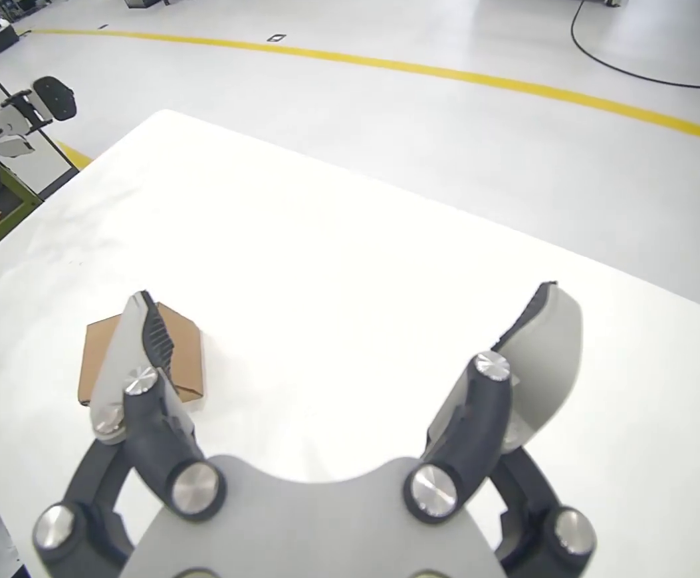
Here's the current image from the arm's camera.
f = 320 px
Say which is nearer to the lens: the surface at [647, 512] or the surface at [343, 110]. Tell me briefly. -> Closer: the surface at [647, 512]
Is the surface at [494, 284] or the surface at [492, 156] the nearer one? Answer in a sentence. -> The nearer one is the surface at [494, 284].
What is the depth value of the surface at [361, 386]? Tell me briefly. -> 0.33m, roughly.
